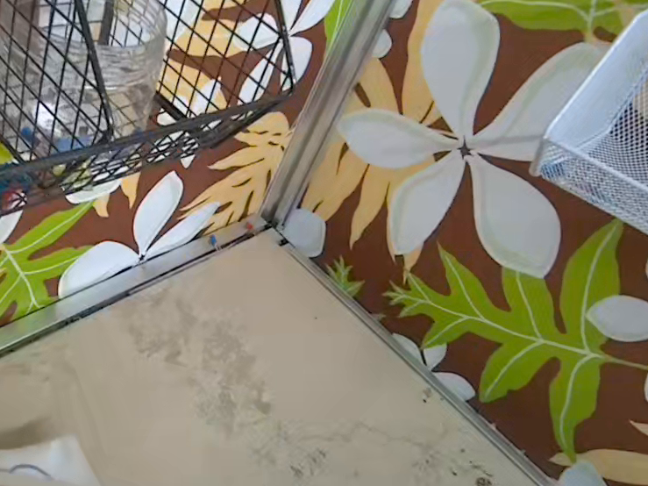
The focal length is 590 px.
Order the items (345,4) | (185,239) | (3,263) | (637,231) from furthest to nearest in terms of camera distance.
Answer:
1. (185,239)
2. (345,4)
3. (637,231)
4. (3,263)

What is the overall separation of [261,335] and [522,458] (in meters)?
0.319

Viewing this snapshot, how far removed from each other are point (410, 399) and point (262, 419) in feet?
0.569

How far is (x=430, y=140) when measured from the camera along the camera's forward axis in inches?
27.51

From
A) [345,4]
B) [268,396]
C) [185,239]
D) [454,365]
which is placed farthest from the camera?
[454,365]

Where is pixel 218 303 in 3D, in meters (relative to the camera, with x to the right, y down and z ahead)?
(-0.114, 0.061, 0.636)

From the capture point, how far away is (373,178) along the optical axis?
29.60 inches

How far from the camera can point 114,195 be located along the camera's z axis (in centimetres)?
53.7

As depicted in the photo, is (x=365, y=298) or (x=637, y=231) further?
(x=365, y=298)

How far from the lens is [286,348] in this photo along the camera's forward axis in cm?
63.4

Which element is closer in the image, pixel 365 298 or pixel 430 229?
pixel 430 229

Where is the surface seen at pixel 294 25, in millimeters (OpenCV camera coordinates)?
(-34, -200, 608)

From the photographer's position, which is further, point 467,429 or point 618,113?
point 467,429

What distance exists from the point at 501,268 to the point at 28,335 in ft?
1.594

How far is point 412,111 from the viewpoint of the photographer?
70.1 centimetres

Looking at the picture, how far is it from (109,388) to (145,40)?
12.86 inches

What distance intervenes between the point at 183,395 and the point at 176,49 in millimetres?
289

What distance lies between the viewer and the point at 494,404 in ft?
2.462

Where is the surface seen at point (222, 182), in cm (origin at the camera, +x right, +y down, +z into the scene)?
(-11.9, -6.7, 68.8)

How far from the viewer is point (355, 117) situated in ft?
2.434

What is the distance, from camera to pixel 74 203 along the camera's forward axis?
495 millimetres

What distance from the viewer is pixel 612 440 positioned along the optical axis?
686 mm

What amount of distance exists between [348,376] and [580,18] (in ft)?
1.171
